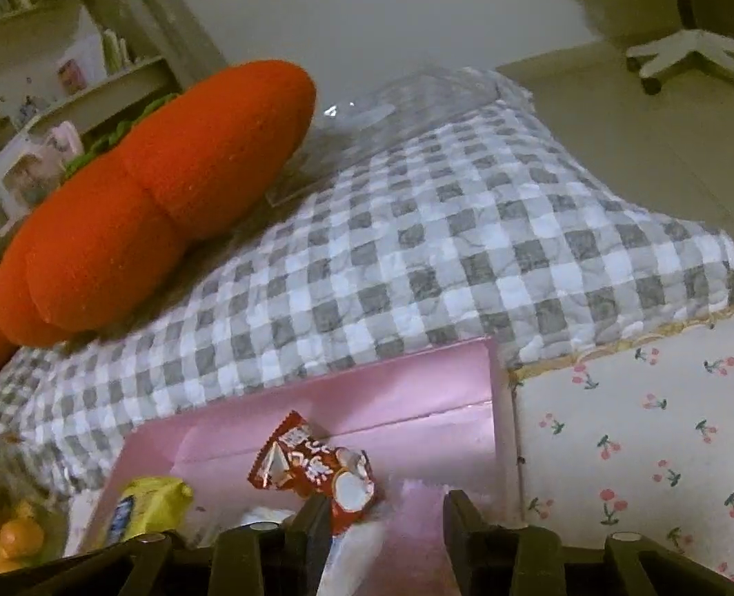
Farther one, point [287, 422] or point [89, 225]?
point [89, 225]

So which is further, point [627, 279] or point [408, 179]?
point [408, 179]

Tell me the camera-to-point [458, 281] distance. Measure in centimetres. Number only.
28.2

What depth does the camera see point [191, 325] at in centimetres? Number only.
35.3

